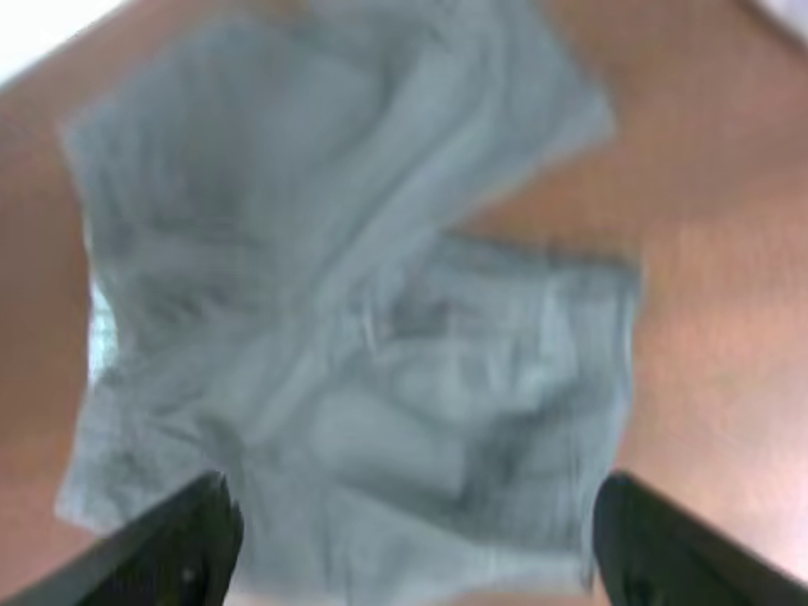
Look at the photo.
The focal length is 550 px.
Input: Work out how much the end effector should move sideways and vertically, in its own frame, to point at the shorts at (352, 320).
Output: left 0.049 metres; down 0.121 metres
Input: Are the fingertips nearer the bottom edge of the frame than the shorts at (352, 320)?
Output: yes
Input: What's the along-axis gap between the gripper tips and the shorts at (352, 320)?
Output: 0.311 metres
